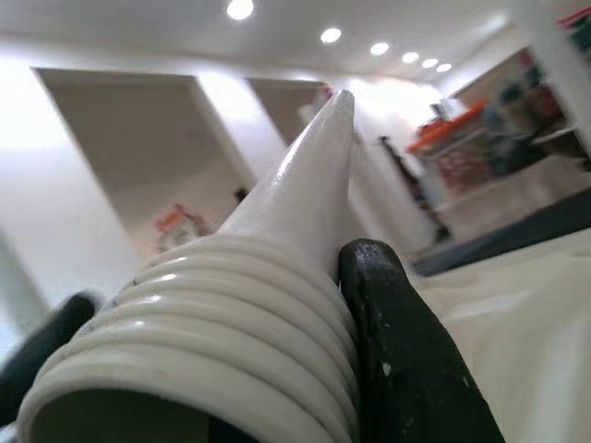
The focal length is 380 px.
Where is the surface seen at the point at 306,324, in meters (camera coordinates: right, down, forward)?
(0.002, 0.018, 0.063)

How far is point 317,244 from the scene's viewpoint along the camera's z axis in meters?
0.083

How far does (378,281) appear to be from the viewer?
0.233 ft

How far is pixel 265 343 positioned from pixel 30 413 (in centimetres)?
4.0

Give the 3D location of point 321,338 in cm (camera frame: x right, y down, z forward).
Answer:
(0.4, 2.0, 6.3)

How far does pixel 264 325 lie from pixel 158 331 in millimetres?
17

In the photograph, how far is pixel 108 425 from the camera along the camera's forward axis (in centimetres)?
7.3

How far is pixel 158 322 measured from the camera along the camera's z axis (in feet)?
0.202

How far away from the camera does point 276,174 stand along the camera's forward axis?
0.331ft

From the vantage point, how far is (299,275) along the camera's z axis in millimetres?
66

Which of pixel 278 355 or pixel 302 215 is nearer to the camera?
pixel 278 355

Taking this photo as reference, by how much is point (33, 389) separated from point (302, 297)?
4.6 centimetres

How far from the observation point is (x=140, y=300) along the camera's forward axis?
0.068 metres

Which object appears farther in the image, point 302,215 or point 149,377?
point 302,215

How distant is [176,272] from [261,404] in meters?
0.029

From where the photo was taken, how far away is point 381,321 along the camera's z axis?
0.062 meters

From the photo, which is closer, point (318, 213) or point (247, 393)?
point (247, 393)

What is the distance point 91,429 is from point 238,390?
0.039 meters

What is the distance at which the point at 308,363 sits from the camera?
0.061 m

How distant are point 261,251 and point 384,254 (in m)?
0.030

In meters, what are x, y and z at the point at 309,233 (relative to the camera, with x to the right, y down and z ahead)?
(0.003, 0.004, 0.083)
